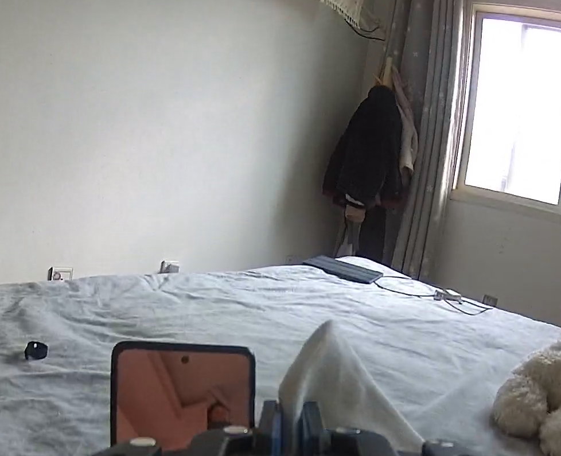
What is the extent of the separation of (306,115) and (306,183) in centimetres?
38.6

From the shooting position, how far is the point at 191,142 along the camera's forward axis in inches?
68.82

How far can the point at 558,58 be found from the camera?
215.7cm

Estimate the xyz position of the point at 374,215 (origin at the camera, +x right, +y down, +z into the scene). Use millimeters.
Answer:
(562, -81, 2535)

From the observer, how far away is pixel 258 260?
86.69 inches

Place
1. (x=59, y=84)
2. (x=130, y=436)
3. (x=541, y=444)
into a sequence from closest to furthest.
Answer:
(x=130, y=436)
(x=541, y=444)
(x=59, y=84)

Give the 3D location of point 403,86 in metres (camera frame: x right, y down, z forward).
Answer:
(0.756, -0.917, 2.533)

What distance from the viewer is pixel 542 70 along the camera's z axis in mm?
2218

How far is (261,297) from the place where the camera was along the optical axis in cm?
91.9

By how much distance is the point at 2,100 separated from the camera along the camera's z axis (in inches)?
43.61

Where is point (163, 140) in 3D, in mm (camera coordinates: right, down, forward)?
(-458, -356, 1635)

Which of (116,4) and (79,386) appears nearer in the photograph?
(79,386)

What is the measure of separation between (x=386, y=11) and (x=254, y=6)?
3.877 ft

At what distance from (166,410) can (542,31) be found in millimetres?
3034

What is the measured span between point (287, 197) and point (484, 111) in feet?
4.559

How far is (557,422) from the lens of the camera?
388 millimetres

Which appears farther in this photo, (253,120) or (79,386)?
(253,120)

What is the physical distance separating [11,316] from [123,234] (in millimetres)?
1060

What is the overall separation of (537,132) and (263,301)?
2.235 m

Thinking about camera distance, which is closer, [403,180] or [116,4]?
[116,4]

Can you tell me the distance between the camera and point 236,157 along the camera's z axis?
1.964 meters

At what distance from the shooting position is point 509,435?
0.422 meters

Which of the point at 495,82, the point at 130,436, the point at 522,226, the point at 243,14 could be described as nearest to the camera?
the point at 130,436
